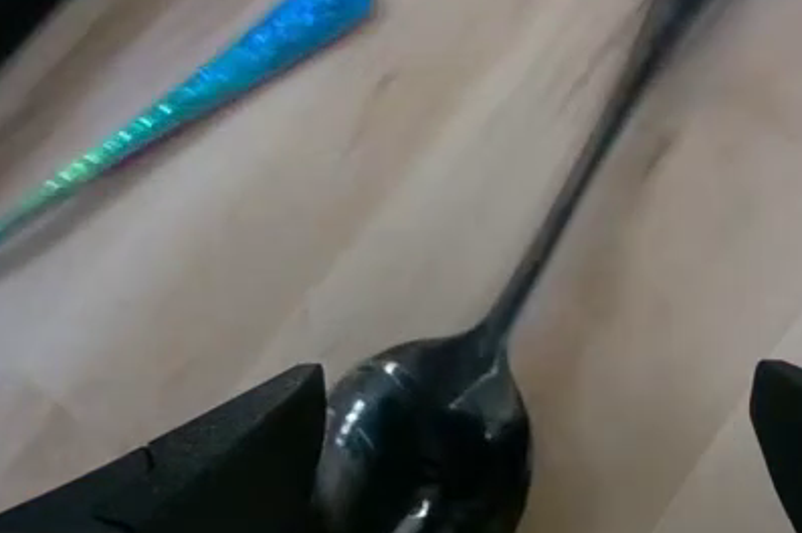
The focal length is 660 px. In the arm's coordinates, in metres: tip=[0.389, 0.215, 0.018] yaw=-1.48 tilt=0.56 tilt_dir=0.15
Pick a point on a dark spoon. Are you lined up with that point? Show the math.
Dark spoon: at (433, 471)
Spot straight below the gripper: (534, 394)
Gap right in the image ≈ -0.019 m
Gap up in the image ≈ -0.014 m
Image right, in the arm's axes = (cos(yaw), sin(yaw)) = (cos(-1.48), sin(-1.48)) = (0.091, -0.996)
Image up, in the arm's axes = (-sin(yaw), cos(yaw)) = (0.996, 0.091)
Move = gap right × image right + gap up × image up = -0.019 × (0.091, -0.996) + (-0.014) × (0.996, 0.091) = (-0.016, 0.018) m
New position = tip + move = (0.389, 0.215) + (-0.016, 0.018) = (0.373, 0.233) m
Distance to move = √((-0.016)² + 0.018²) = 0.024 m
Lined up (within 0.02 m)? 0.024 ≥ 0.02, so no
